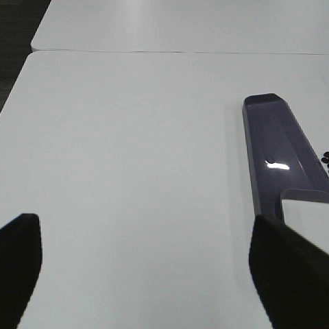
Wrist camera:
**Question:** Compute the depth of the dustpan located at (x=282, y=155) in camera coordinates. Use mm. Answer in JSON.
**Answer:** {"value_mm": 467}

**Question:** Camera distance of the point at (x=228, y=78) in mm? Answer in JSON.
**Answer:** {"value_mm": 592}

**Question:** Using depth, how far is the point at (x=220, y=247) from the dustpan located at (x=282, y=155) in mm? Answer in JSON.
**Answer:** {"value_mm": 162}

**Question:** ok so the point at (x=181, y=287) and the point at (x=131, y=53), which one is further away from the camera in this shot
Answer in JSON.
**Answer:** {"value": "point at (x=131, y=53)"}

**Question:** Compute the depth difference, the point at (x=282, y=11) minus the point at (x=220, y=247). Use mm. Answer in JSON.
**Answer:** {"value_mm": 365}

